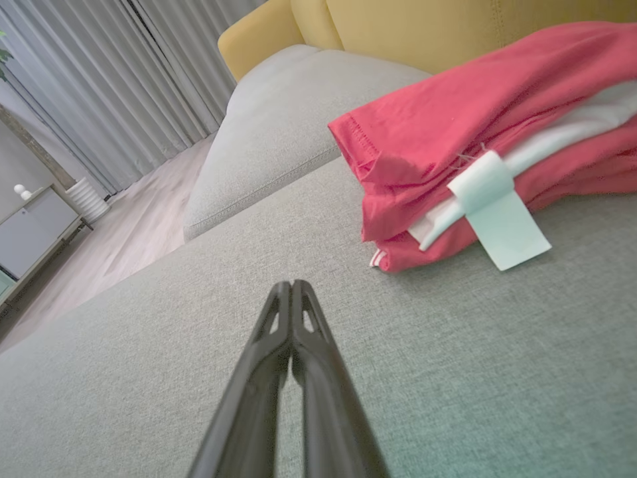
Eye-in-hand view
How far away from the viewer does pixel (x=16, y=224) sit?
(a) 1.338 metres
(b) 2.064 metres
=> b
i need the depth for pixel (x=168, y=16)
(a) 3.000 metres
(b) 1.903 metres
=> a
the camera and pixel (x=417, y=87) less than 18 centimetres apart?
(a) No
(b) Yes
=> a
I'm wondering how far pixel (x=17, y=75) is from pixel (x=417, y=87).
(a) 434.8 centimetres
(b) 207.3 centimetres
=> a
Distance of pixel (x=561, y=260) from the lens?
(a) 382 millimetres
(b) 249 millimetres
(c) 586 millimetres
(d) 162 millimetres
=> d
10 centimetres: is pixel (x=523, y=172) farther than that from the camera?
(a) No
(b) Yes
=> b
